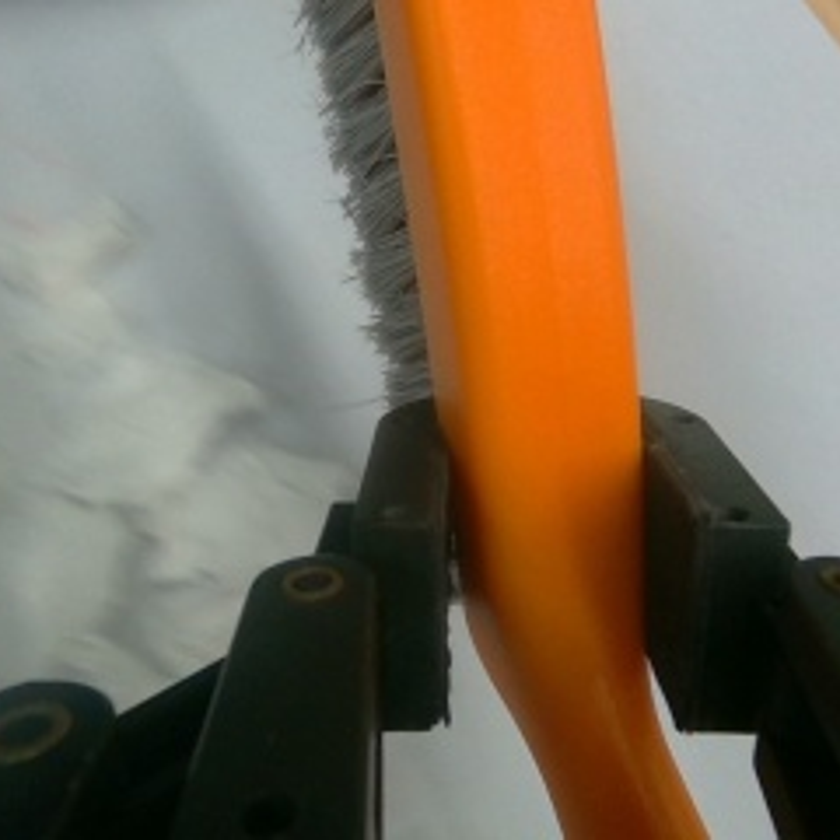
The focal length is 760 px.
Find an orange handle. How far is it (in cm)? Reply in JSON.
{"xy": [498, 89], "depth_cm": 7.9}
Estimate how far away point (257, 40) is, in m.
0.247
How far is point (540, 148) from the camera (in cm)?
8.1
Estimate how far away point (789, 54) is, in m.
0.281
